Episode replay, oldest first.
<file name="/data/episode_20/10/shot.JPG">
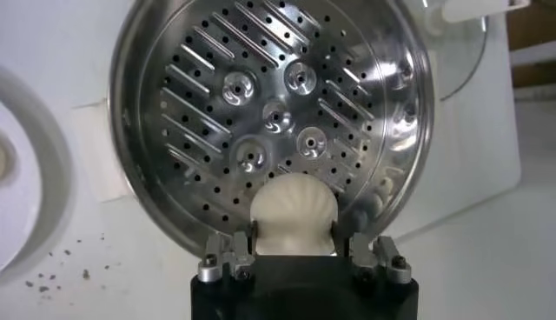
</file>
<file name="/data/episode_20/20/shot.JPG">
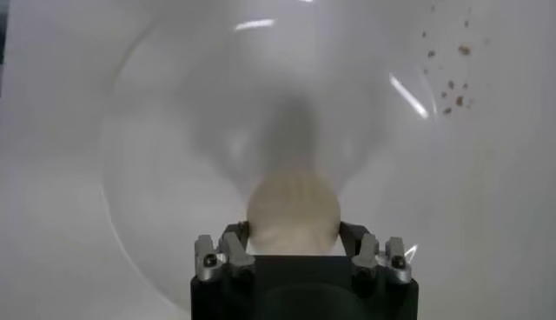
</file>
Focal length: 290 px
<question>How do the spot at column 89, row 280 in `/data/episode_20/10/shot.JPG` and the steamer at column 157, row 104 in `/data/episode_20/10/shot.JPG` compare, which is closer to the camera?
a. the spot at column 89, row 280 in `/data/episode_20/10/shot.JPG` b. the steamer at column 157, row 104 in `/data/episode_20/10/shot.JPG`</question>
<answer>b. the steamer at column 157, row 104 in `/data/episode_20/10/shot.JPG`</answer>
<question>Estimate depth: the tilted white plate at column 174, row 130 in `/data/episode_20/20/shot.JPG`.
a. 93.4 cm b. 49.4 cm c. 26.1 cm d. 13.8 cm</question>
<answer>c. 26.1 cm</answer>
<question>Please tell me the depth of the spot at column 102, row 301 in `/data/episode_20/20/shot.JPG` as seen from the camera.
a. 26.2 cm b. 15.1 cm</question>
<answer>a. 26.2 cm</answer>
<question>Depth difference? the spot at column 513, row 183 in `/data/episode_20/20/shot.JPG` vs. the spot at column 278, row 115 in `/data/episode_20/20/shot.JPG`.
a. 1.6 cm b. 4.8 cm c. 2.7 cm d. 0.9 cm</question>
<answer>b. 4.8 cm</answer>
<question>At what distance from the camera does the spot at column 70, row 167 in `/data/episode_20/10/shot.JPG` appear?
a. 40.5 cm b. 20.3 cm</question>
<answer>a. 40.5 cm</answer>
